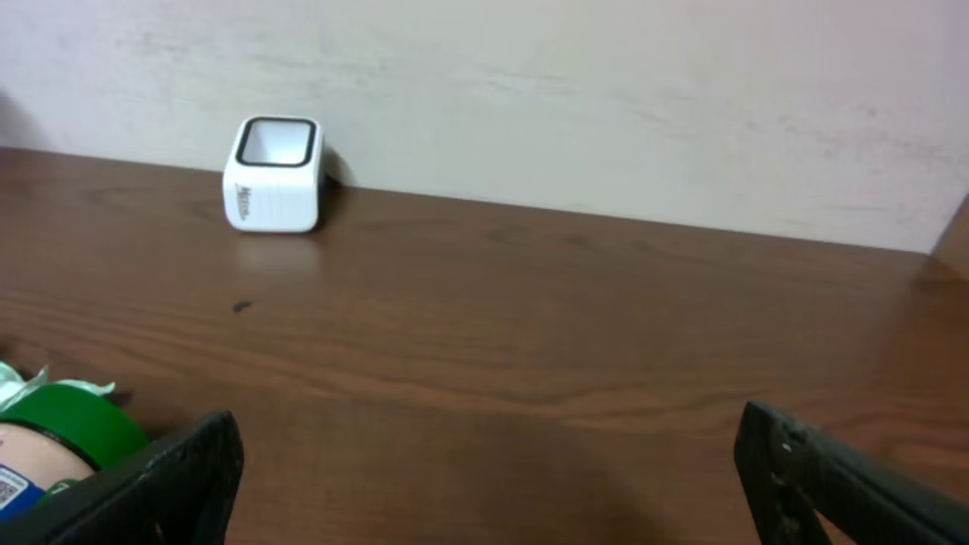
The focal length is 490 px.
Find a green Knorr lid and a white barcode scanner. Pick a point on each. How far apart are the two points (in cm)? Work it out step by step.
Green Knorr lid: pixel (62, 409), depth ≈ 21.4 cm
White barcode scanner: pixel (270, 176), depth ≈ 46.8 cm
Gap in the image plane ≈ 15.2 cm
Depth gap = 46.8 - 21.4 = 25.4 cm
Straight-line distance = sqrt(gap in the image plane^2 + depth gap^2) = sqrt(15.2^2 + 25.4^2) = 29.6 cm
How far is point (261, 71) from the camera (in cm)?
55.5
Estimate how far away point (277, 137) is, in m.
0.51
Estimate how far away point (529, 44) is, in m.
0.52
